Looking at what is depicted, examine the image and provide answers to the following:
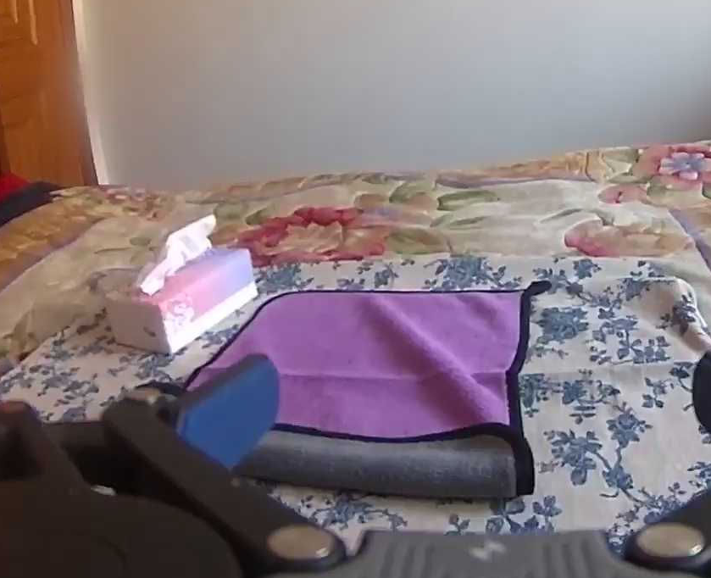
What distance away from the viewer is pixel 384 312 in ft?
1.97

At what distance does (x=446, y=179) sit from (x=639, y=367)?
27.49 inches

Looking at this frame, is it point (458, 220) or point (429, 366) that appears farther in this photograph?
point (458, 220)

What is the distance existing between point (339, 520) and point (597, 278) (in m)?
0.41

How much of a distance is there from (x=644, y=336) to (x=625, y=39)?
138.7cm

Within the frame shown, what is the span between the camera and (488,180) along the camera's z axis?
1031mm

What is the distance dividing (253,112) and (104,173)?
0.68 meters

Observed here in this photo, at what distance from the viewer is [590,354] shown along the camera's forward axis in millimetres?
489

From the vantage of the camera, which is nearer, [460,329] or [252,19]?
[460,329]

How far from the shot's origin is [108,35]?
1.98m

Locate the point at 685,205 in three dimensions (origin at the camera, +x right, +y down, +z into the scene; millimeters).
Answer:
(482, -117, 828)

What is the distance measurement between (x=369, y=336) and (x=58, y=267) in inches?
23.31

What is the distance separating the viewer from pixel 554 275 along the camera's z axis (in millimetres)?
652

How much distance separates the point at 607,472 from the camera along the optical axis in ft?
1.16

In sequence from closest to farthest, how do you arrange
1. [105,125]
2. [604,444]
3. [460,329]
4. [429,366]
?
1. [604,444]
2. [429,366]
3. [460,329]
4. [105,125]

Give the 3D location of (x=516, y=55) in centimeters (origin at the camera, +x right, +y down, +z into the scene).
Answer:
(44.7, -66.6, 166.0)

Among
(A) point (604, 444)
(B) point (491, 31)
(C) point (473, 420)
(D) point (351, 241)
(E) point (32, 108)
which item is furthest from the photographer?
(E) point (32, 108)

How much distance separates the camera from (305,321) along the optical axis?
2.053 ft

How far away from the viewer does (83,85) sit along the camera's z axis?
6.682ft

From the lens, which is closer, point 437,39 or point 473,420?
point 473,420

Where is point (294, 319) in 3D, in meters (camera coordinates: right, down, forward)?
(-0.062, 0.031, 0.636)

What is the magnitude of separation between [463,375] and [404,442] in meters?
0.08

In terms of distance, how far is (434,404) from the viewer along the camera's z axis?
0.45 meters
